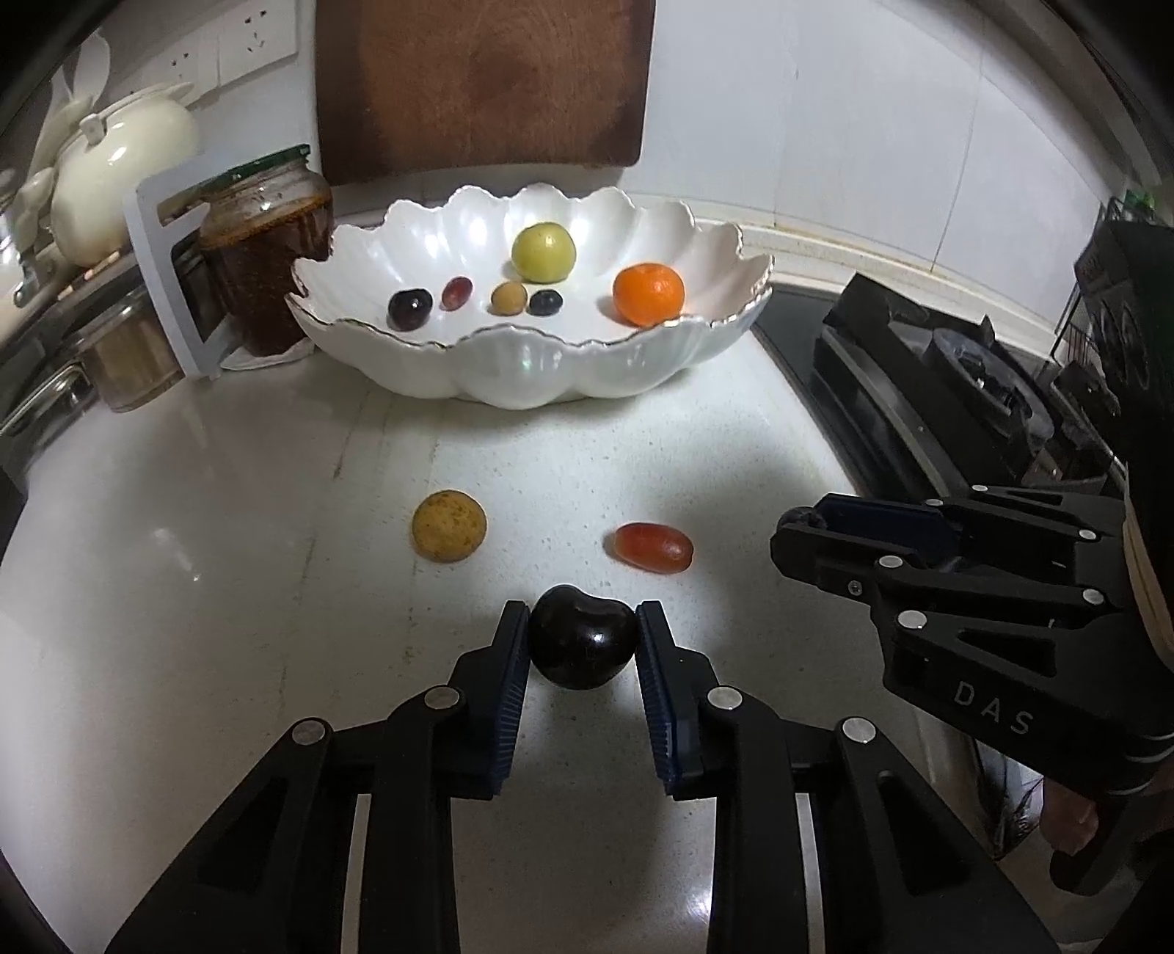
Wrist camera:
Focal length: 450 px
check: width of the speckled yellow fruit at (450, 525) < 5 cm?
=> Yes.
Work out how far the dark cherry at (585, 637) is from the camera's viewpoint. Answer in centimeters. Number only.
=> 10.9
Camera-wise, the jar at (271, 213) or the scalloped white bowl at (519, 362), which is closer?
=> scalloped white bowl
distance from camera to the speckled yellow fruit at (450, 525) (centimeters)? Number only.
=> 15.2
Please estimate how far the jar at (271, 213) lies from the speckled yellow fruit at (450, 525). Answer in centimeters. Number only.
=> 24.1
